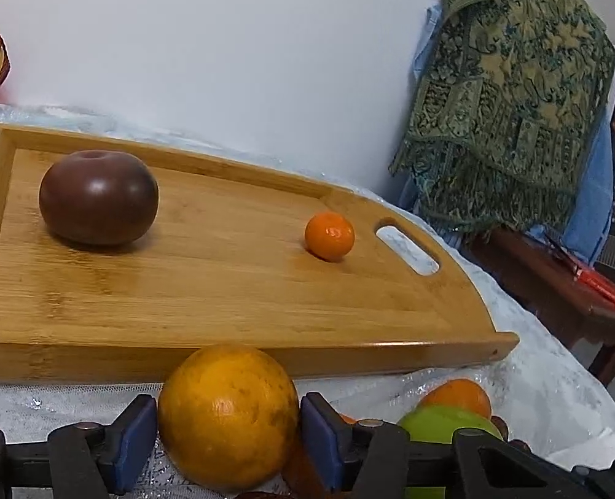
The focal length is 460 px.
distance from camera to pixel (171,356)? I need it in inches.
Close to 6.5 in.
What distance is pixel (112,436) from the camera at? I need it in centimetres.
The depth is 9.7 cm.
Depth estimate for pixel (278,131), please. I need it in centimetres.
Looks like 79.8 cm.
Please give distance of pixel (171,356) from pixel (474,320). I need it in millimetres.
About 245 mm apart.
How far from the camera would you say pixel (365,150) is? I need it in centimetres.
It's 90.0 cm away.
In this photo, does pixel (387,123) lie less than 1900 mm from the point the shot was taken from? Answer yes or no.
yes
